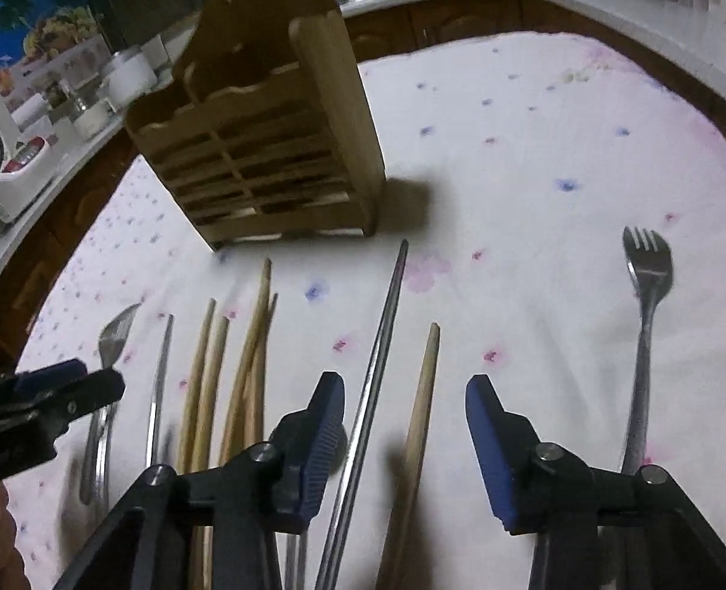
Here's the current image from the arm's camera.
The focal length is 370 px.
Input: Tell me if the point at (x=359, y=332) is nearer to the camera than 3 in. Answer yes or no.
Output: no
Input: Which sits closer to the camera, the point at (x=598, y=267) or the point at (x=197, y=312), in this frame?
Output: The point at (x=598, y=267) is the nearer one.
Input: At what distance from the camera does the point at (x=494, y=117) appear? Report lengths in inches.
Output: That's 11.2 in.
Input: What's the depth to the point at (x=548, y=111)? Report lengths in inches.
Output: Maybe 10.6 in.
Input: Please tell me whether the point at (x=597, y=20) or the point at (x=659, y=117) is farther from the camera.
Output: That would be the point at (x=597, y=20).
